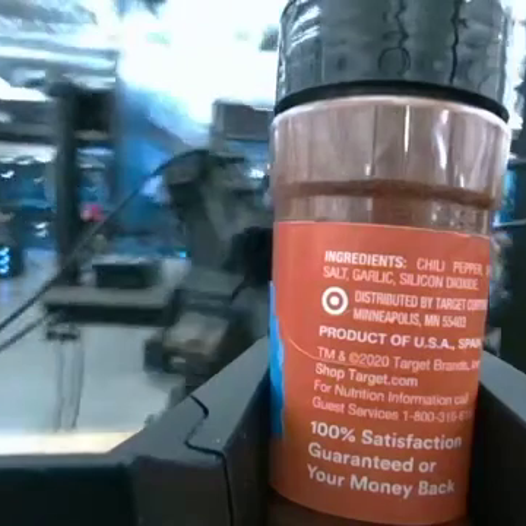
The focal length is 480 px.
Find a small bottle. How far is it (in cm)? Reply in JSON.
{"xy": [392, 130], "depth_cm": 7.1}
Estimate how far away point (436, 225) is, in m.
0.07
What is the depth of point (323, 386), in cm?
7.4
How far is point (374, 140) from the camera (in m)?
0.07
